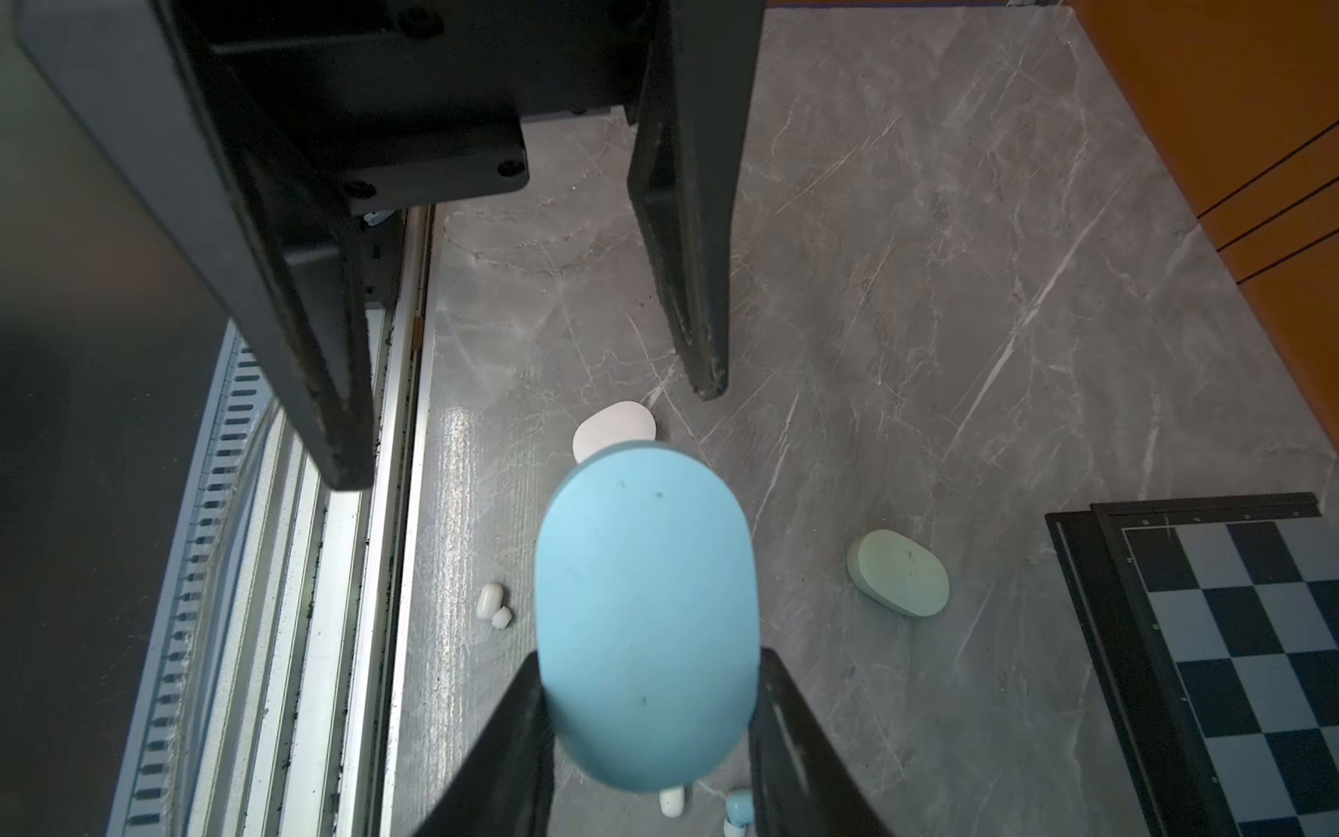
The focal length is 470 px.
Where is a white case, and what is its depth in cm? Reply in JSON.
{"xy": [614, 427], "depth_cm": 32.1}
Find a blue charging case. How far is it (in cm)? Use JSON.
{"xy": [648, 637], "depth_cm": 8.0}
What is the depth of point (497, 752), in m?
0.067
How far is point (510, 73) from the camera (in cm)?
10.5
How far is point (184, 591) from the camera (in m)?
0.296
